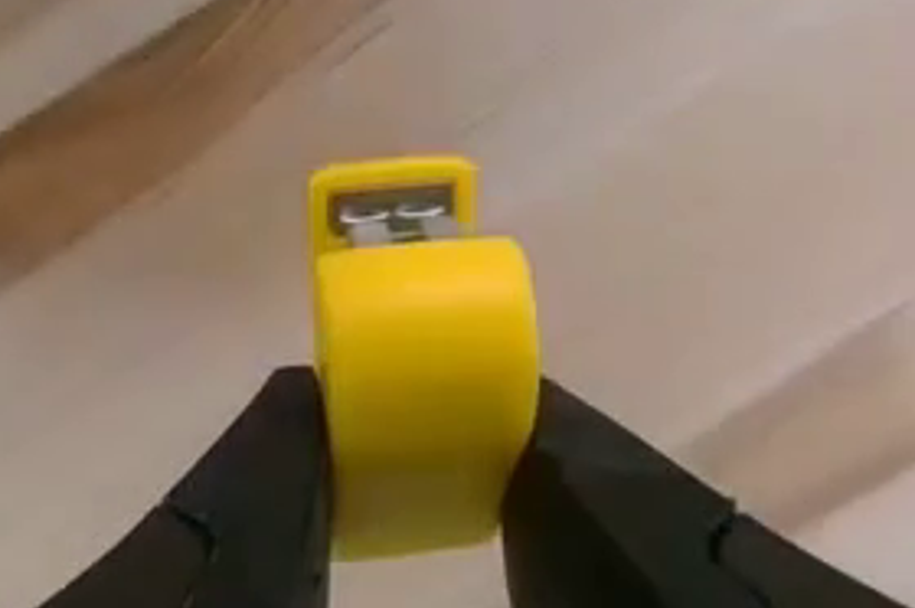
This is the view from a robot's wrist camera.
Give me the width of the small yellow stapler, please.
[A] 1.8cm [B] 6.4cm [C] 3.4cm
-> A
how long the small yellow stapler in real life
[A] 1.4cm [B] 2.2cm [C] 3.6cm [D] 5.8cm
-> C
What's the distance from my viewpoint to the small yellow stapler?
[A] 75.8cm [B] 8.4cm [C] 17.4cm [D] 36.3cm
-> B
